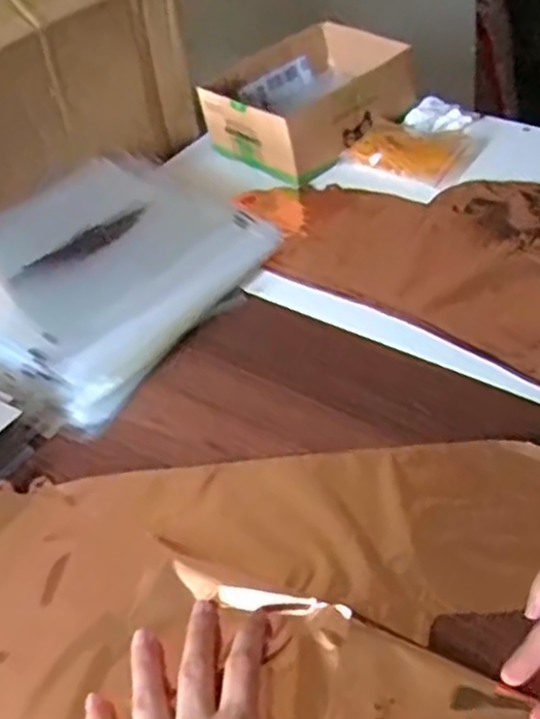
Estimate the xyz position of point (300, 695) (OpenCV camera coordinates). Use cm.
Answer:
(1.7, 17.6, 39.4)

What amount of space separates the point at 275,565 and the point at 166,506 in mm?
85

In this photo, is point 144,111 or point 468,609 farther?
point 144,111

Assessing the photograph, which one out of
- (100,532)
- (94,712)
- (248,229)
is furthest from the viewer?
(248,229)

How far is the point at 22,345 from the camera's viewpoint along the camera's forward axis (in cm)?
60.1

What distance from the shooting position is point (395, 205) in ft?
2.307

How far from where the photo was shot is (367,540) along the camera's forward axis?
0.453 meters

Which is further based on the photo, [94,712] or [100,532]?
[100,532]

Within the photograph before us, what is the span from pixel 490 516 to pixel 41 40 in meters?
0.509

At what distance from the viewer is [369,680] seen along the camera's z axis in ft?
1.279

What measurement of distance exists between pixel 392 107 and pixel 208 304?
34.5cm

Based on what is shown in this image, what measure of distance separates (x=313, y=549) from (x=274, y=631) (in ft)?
0.175

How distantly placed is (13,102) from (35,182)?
78 millimetres

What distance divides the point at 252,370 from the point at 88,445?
0.407 feet

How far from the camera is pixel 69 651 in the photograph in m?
0.444

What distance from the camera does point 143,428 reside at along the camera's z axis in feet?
1.805

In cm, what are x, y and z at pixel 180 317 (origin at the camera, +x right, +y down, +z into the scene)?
(-6.5, -3.2, 61.1)

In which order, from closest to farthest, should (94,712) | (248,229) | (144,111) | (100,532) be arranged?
(94,712)
(100,532)
(248,229)
(144,111)

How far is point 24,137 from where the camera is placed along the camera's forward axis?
0.687 m

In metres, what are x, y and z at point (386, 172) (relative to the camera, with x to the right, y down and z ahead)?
(0.115, -0.179, 0.721)

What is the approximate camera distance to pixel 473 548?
1.435 ft

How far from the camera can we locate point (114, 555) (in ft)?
1.573

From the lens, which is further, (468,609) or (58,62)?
(58,62)
